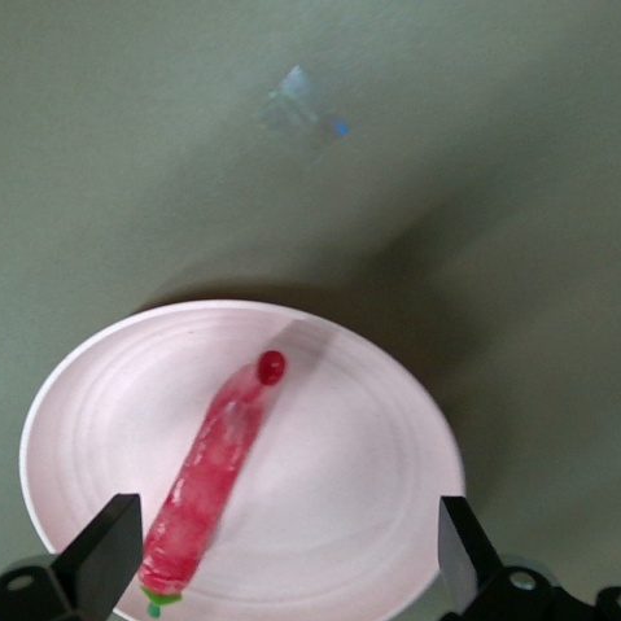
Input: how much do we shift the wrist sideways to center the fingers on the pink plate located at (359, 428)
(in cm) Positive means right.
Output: +2.6
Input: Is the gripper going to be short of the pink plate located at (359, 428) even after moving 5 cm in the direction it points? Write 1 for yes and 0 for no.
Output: 1
